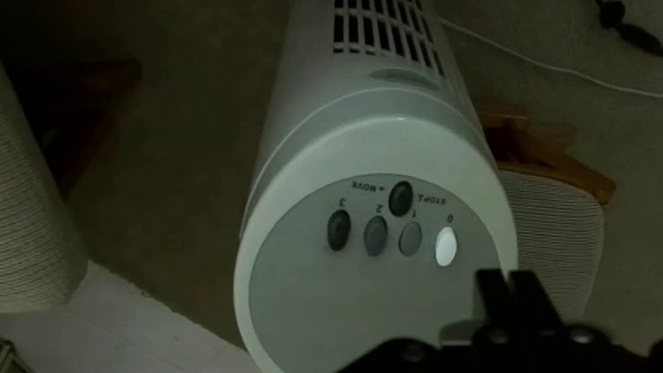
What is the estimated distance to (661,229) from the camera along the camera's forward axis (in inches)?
47.66

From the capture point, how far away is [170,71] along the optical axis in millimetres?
1075

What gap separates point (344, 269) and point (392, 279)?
0.99 inches

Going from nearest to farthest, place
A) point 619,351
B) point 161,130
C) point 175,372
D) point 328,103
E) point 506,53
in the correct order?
point 619,351 < point 328,103 < point 506,53 < point 161,130 < point 175,372

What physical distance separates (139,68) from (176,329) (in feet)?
1.80

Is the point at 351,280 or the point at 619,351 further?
the point at 351,280

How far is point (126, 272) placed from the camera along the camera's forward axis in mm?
1276

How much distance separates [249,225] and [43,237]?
1.409 ft

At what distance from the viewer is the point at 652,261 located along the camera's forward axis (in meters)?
1.26

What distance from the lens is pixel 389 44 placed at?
37.3cm

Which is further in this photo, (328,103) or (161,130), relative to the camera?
(161,130)

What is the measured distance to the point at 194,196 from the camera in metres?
1.21

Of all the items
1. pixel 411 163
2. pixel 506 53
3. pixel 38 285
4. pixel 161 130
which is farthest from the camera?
pixel 161 130

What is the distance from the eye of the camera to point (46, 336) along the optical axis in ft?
4.38

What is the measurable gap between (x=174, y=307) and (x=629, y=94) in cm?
99.1

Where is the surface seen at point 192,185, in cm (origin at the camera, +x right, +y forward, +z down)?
(-25.8, 119.2, 0.0)

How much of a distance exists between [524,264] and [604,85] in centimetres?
45.8

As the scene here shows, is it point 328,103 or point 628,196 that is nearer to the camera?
point 328,103

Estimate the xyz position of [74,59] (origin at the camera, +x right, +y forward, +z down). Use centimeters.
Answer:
(-41.2, 106.8, -20.3)

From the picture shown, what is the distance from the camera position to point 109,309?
129.0 cm

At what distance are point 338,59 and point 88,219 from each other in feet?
3.22

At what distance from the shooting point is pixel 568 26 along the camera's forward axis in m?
0.99

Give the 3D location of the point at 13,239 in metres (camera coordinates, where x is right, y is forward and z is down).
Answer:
(-0.307, 0.635, 0.053)
